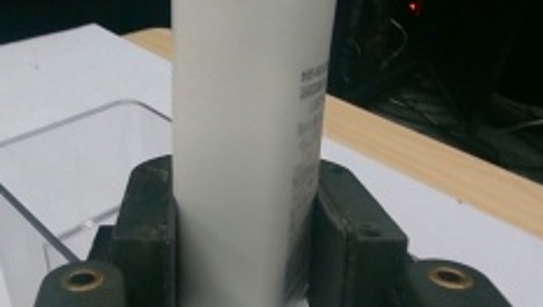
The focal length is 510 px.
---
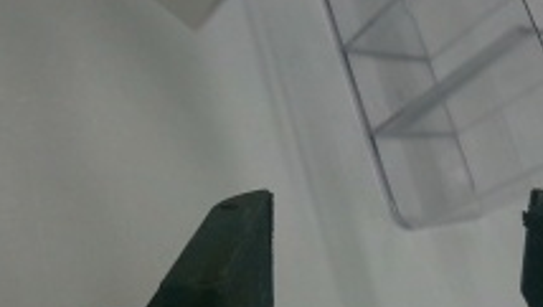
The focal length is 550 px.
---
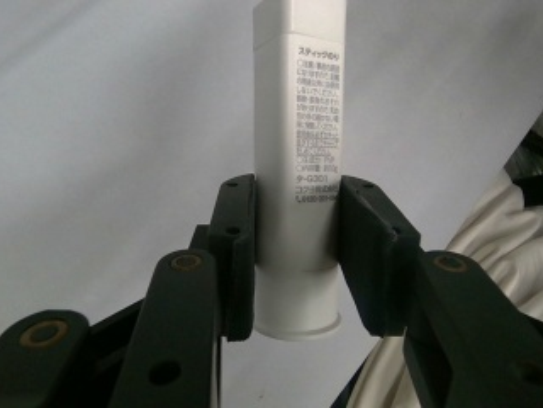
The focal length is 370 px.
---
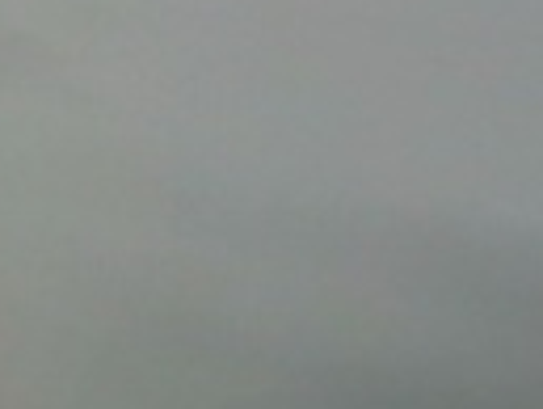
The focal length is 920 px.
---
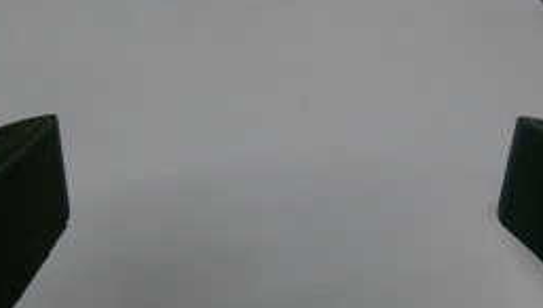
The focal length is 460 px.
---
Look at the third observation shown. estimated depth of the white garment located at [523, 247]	31 cm
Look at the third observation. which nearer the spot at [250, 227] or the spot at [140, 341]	the spot at [140, 341]
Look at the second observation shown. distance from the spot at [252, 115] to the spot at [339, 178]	4 cm
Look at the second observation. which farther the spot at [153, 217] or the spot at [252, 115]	the spot at [252, 115]
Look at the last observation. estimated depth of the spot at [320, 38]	26 cm
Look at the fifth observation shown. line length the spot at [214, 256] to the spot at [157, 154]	5 cm
